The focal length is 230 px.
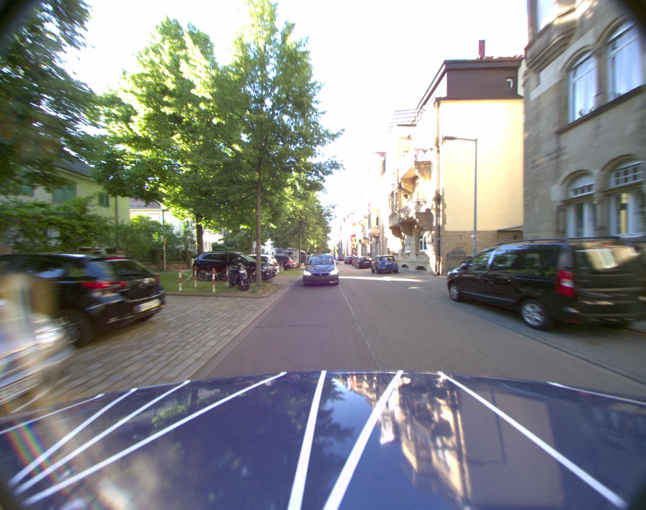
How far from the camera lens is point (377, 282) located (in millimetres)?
13618

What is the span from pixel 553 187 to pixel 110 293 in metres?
12.0

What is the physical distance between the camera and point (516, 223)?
49.3 feet

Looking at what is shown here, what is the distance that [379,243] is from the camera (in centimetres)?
3259

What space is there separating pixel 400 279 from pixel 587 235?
358 inches

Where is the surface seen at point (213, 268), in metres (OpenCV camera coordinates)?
(-5.74, 0.56, 11.72)

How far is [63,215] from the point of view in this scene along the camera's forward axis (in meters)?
9.97

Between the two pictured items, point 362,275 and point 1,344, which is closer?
point 1,344

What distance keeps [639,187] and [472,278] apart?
14.0ft

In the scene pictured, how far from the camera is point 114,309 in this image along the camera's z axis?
367 cm

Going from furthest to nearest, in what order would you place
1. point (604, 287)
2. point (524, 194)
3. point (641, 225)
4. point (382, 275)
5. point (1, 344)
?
1. point (382, 275)
2. point (524, 194)
3. point (641, 225)
4. point (604, 287)
5. point (1, 344)

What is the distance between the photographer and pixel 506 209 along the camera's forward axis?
1505 cm

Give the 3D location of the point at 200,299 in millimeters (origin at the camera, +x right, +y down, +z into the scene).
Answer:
(-4282, 1474, 7871)

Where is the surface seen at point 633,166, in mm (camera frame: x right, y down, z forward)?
(7756, -2279, 5683)

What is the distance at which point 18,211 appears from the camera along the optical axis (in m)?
10.5

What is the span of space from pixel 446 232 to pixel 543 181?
734cm

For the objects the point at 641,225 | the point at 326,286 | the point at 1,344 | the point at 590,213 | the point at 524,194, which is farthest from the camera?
the point at 326,286

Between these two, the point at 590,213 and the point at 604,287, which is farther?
the point at 590,213

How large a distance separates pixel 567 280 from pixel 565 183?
5263 mm

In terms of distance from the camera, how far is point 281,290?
405 inches

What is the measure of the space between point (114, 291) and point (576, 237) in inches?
474

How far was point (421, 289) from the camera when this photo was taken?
10837 mm
